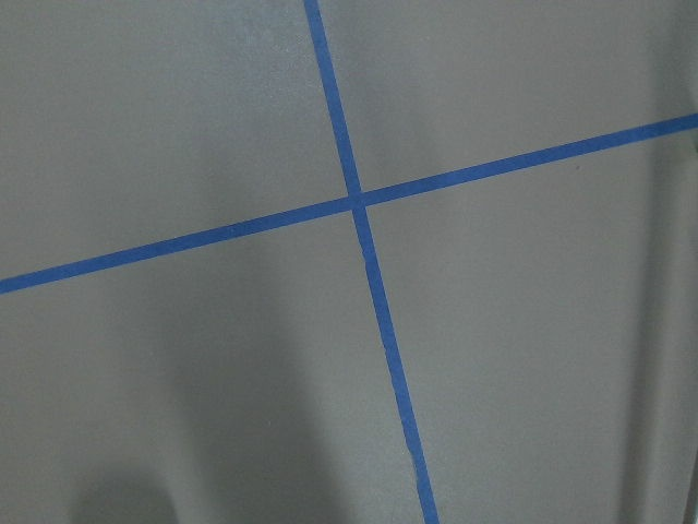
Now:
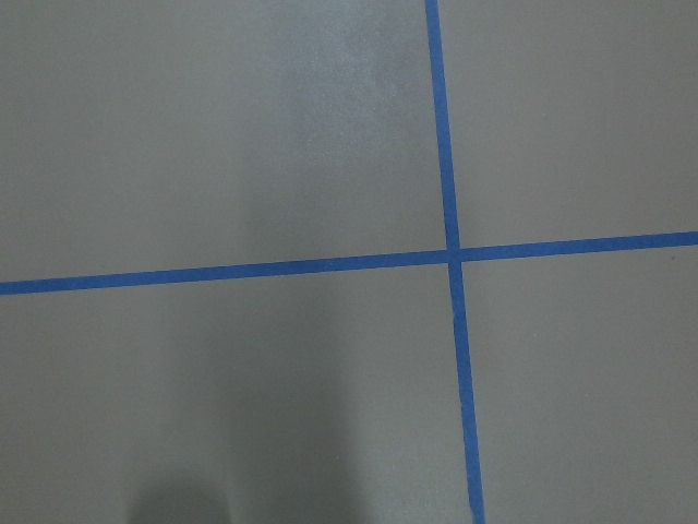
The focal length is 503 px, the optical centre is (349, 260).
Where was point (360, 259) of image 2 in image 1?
[261, 219]
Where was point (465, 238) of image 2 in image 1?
[364, 181]
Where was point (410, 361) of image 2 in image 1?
[328, 316]
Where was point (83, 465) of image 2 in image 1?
[14, 475]
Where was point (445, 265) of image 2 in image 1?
[349, 213]
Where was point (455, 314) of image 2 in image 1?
[366, 261]
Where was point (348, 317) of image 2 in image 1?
[258, 281]
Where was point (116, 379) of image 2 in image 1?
[30, 383]
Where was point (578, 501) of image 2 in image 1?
[513, 425]
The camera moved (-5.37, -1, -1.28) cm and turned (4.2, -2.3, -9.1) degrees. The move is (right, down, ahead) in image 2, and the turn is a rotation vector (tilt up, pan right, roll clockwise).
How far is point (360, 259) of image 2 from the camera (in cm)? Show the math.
Match in image 1: (261, 219)
Lens distortion: small
Corrected for the turn = (261, 219) rotated by (-4.2, 2.3, 9.1) degrees = (287, 244)
Disparity in x = 287 - 360 = -73 px
Pixels from centre = 287 - 349 = -62 px
Depth = (focal length * move right - pixels from centre * move ahead) / disparity = (503 * (-5.37) - (-62) * (-1.28)) / (-73) = (-2701.11 - 79.36) / (-73) = -2780.47 / (-73) = 38.1 cm
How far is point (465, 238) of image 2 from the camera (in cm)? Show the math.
Match in image 1: (364, 181)
Lens distortion: small
Corrected for the turn = (364, 181) rotated by (-4.2, 2.3, 9.1) degrees = (393, 223)
Disparity in x = 393 - 465 = -72 px
Pixels from centre = 393 - 349 = 44 px
Depth = (focal length * move right - pixels from centre * move ahead) / disparity = (503 * (-5.37) - 44 * (-1.28)) / (-72) = (-2701.11 - (-56.32)) / (-72) = -2644.79 / (-72) = 36.7 cm
